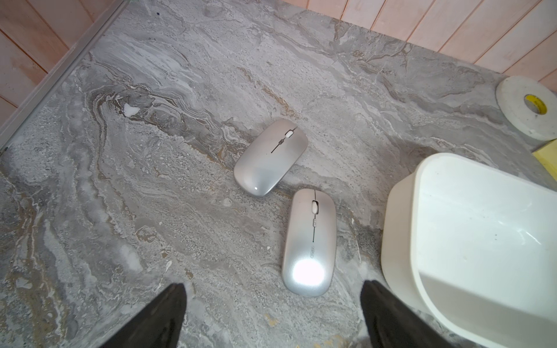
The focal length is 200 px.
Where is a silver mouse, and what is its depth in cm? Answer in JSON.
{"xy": [310, 248], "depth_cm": 20.3}
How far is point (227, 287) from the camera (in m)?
0.205
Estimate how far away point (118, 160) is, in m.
0.237
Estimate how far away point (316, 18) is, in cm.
36.2
